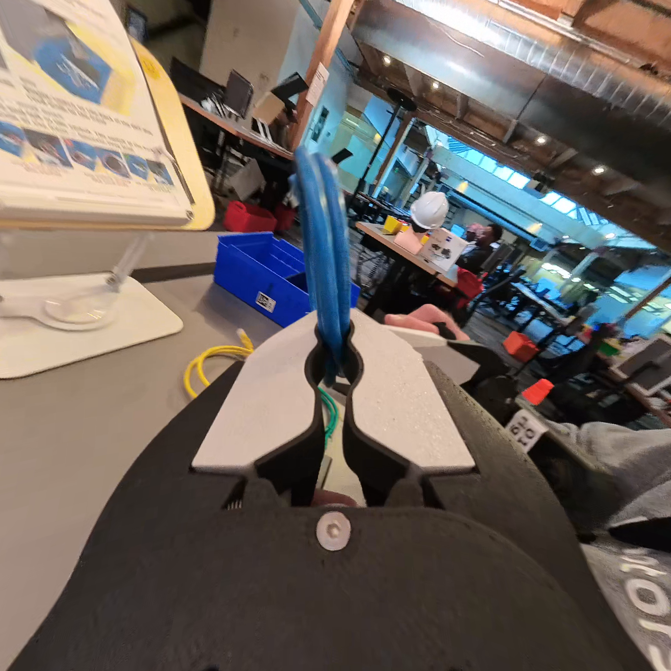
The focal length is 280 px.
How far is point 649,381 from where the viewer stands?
1575 mm

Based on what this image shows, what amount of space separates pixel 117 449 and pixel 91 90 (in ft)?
1.269

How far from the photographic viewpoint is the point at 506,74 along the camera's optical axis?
3254 mm

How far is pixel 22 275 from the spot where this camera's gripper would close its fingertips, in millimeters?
514

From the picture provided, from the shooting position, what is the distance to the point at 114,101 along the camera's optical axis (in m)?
0.328

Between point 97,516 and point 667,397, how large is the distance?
3323 millimetres

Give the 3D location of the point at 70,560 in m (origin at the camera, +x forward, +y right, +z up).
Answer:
(0.214, -0.201, -0.171)

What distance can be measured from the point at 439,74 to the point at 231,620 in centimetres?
493.8

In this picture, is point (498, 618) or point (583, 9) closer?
point (498, 618)

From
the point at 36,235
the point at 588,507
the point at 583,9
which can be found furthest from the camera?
the point at 583,9

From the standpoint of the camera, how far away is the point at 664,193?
3188 mm

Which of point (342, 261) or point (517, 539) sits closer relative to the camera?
point (517, 539)

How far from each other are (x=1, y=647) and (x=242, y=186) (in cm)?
398.2

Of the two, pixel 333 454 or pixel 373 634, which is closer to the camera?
pixel 373 634

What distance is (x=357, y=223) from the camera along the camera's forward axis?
1811 millimetres

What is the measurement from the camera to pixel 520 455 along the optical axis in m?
0.065

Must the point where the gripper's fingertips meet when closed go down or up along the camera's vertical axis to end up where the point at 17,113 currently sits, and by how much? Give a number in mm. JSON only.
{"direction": "up", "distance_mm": 187}

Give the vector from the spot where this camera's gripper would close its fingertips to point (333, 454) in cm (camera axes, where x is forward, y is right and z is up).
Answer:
(26.1, -0.3, -18.1)

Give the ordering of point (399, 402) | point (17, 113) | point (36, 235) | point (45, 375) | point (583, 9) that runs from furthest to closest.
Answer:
point (583, 9), point (36, 235), point (45, 375), point (17, 113), point (399, 402)

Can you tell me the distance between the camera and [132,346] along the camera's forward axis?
39.0cm

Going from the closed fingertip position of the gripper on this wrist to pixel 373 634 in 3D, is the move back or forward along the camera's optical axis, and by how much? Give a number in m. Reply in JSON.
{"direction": "back", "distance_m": 0.104}

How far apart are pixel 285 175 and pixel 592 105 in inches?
134.72

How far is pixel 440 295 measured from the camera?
8.304 ft

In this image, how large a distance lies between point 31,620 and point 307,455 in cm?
27.5

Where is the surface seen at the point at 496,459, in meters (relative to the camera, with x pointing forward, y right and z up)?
(0.064, 0.037, -0.028)

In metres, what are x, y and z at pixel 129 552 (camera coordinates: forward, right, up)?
(0.049, -0.036, -0.038)

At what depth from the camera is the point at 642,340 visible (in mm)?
3263
